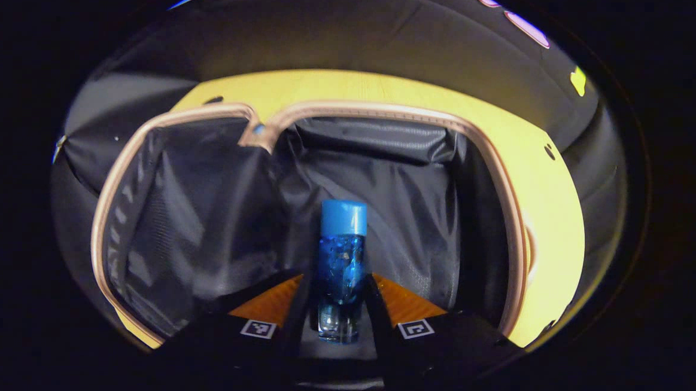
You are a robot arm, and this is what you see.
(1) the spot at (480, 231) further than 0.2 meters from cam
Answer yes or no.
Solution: no
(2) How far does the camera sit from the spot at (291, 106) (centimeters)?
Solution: 16.0 centimeters from the camera.
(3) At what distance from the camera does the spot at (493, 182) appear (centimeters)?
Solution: Estimated at 14.1 centimeters.
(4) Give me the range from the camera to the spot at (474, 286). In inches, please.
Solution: The depth is 5.0 inches.
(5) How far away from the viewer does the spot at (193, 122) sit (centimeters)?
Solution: Around 16.2 centimeters.
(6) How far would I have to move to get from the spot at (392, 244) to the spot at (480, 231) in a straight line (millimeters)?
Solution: Approximately 87 millimeters.
